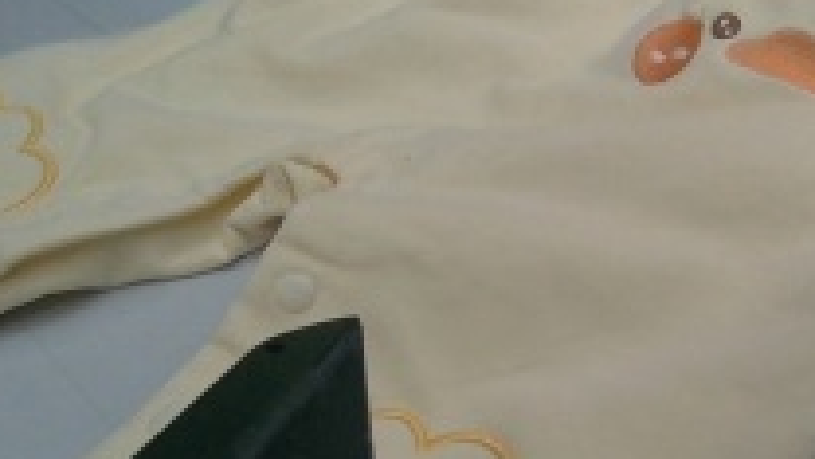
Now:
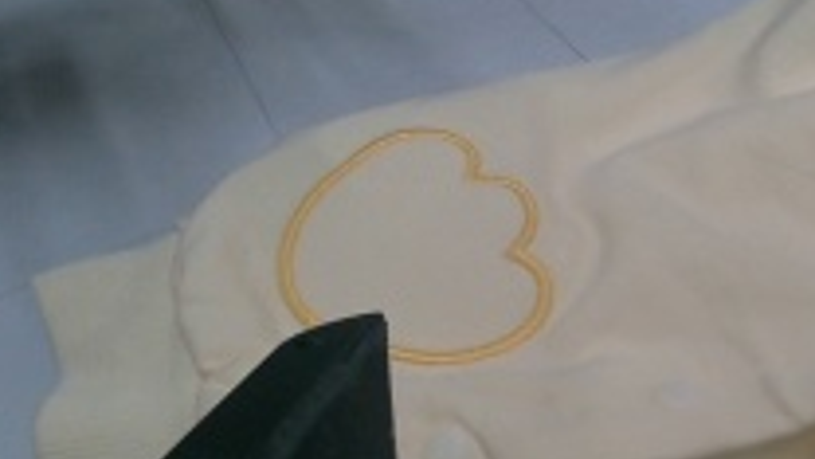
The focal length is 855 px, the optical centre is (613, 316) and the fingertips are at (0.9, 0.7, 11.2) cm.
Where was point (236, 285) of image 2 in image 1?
out of view
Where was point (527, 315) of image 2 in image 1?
[38, 183]
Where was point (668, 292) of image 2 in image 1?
[135, 150]
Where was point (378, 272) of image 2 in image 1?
out of view
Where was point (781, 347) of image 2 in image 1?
[207, 165]
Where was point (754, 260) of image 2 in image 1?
[198, 124]
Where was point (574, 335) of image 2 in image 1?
[70, 187]
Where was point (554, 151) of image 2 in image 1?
[67, 88]
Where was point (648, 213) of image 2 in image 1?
[127, 110]
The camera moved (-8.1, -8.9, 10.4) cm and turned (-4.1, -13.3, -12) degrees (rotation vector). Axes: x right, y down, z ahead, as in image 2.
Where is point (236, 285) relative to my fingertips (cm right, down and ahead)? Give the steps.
Same point in image 1: out of view, so can't triangulate
Depth ≈ 18.0 cm
Right of the camera = (x - centre x) × depth / focal length = (236 - 613) × 18.0 / 855 = -7.9 cm
Down from the camera = (y - centre y) × depth / focal length = (285 - 316) × 18.0 / 855 = -0.7 cm
Offset = (right, down, depth) - fingertips = (-7.9, -0.7, 18.0) - (0.9, 0.7, 11.2) = (-8.8, -1.4, 6.8) cm
If I closed now, would that point be between the fingertips? no
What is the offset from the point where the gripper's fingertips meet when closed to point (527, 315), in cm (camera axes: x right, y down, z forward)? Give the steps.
Same point in image 1: (38, 183)
Lens distortion: small
Without the rotation = (38, 183) rotated by (4.1, 13.3, 12) degrees = (324, 51)
Parallax in y = 51 - 315 = -264 px
Pixels from centre = 51 - 316 = -265 px
Depth = (focal length × move down - pixels from centre × move ahead) / parallax = (855 × (-8.9) - (-265) × 10.4) / (-264) = (-7609.5 - (-2756)) / (-264) = -4853.5 / (-264) = 18.4 cm
Right of the camera = (x - centre x) × depth / focal length = (527 - 613) × 18.4 / 855 = -1.9 cm
Down from the camera = (y - centre y) × depth / focal length = (315 - 316) × 18.4 / 855 = 0.0 cm
Offset = (right, down, depth) - fingertips = (-1.9, 0.0, 18.4) - (0.9, 0.7, 11.2) = (-2.8, -0.7, 7.2) cm
If I closed now, would that point be between the fingertips? no
